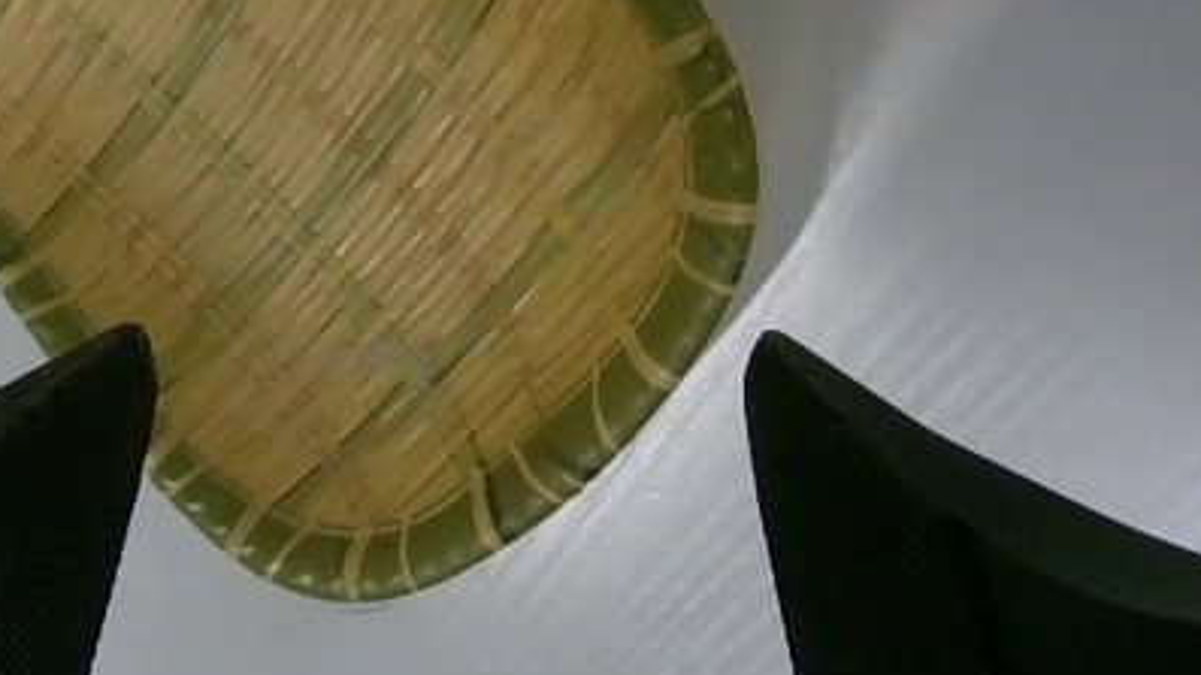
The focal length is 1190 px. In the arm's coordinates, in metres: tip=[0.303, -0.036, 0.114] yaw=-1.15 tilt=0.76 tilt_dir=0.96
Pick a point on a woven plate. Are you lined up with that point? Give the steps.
Woven plate: at (273, 59)
Going straight down, the gripper lands at: (651, 219)
Error right in the image ≈ -0.093 m
Error up in the image ≈ 0.023 m
Image right, in the arm's axes = (cos(yaw), sin(yaw)) = (cos(-1.15), sin(-1.15)) = (0.408, -0.913)
Image up, in the arm's axes = (-sin(yaw), cos(yaw)) = (0.913, 0.408)
Move = error right * image right + error up * image up = -0.093 * (0.408, -0.913) + 0.023 * (0.913, 0.408) = (-0.017, 0.094) m
New position = tip + move = (0.303, -0.036) + (-0.017, 0.094) = (0.286, 0.058) m
Length of the move = sqrt((-0.017)^2 + 0.094^2) = 0.096 m
Lined up (within 0.02 m)? 0.096 >= 0.02, so no
